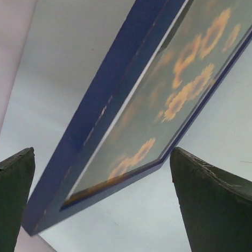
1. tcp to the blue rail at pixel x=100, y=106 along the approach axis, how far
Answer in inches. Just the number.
1.0
